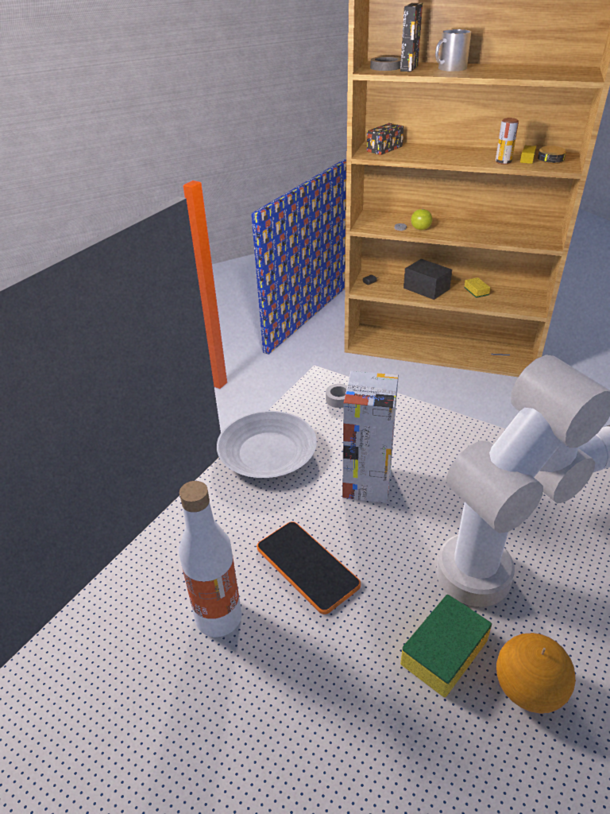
What distance separates the phone at (309, 567) from the camera in metres? Answer: Around 0.852 m.
From where the camera sits, does the bottle at (208, 564) lie nearer than pixel (164, 451)? Answer yes or no. Answer: Yes.
What's the straight distance from the bottle at (208, 564) over to the phone at (309, 567) in metres? Answer: My estimate is 0.197 m.
What is the depth value of the sponge at (445, 645) in metres? Answer: That's 0.725 m.
What's the distance from my viewpoint to pixel (418, 584) in metres? Answer: Close to 0.835 m.
Need to know the nearer one: pixel (488, 369) or pixel (245, 606). Answer: Going with pixel (245, 606).
